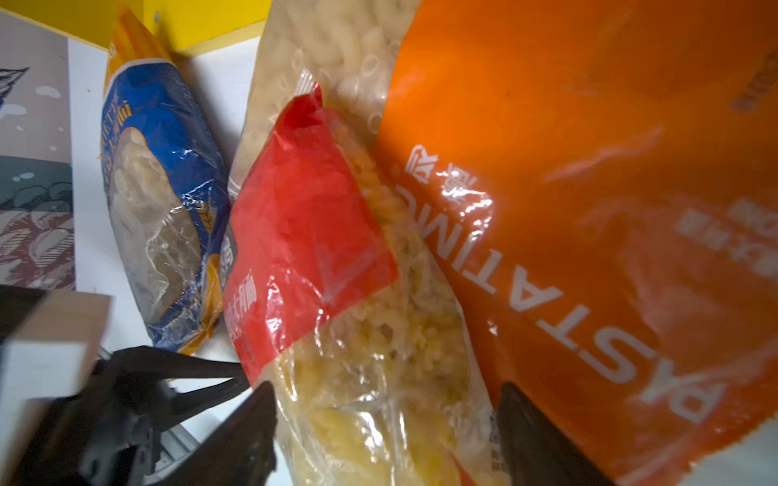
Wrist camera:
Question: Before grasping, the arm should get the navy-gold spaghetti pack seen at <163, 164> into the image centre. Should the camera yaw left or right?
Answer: left

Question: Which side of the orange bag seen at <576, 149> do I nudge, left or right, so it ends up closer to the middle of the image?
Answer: right

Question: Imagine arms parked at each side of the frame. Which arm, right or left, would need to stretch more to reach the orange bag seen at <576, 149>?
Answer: left

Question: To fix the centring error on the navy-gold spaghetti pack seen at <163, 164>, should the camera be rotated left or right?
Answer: left

